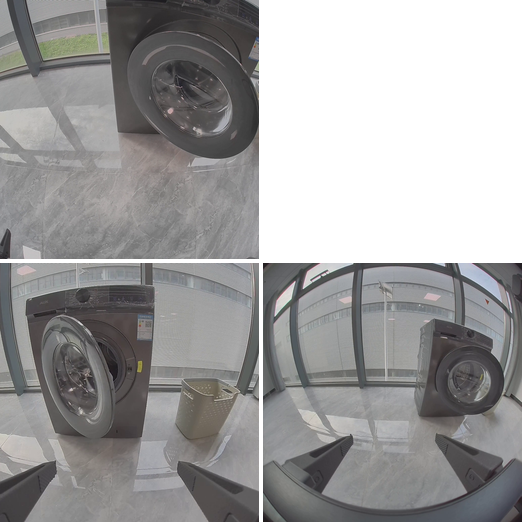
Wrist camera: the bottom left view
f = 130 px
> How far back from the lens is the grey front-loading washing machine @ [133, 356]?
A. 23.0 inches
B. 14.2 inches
A
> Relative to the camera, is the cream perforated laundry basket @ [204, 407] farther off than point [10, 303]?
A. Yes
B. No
B
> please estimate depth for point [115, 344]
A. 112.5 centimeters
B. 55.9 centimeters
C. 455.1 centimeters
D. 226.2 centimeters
B
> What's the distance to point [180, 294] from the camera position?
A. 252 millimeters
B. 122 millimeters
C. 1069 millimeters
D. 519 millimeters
C
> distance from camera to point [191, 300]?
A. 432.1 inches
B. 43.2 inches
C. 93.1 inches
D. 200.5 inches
B
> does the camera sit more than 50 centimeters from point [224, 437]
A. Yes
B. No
A
